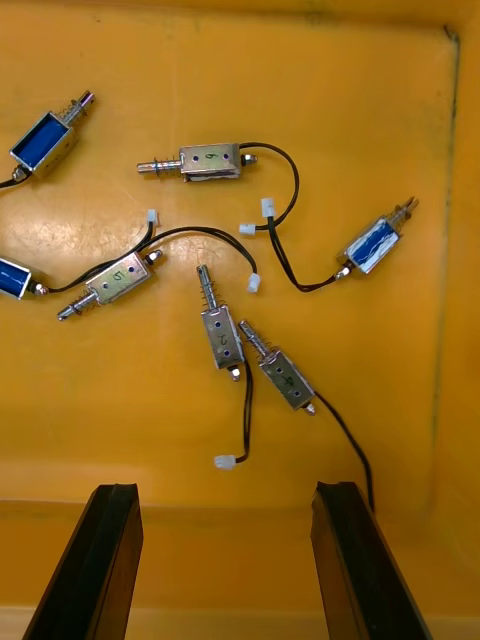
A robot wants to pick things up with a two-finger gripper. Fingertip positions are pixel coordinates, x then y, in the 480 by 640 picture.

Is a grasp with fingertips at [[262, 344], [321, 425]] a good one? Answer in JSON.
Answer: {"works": false, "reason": "finger_hits_object"}

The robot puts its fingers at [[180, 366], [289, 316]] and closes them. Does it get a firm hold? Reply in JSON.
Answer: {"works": true}

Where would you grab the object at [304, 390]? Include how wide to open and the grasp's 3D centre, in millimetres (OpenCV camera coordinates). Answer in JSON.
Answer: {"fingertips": [[175, 341], [339, 370]], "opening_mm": 89, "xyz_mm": [15, 24, 208]}

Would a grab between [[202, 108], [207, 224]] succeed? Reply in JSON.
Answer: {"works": true}

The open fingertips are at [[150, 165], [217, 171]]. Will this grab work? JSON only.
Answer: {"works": false, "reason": "too_narrow"}

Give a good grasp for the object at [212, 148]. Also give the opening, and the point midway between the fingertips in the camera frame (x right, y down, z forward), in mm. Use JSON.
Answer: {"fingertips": [[194, 133], [198, 200]], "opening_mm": 35, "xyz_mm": [-18, -75, 205]}

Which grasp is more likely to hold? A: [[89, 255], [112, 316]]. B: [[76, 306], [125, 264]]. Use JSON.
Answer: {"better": "A", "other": "too_narrow"}

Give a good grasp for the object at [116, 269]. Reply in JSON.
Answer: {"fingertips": [[118, 237], [133, 307]]}

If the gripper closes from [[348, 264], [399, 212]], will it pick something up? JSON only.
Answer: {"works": false, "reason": "too_narrow"}

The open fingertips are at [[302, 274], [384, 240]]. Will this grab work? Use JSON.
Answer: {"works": false, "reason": "too_narrow"}

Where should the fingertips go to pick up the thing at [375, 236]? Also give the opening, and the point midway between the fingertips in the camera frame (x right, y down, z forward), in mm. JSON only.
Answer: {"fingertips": [[338, 212], [349, 301]], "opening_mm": 47, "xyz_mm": [60, -28, 207]}

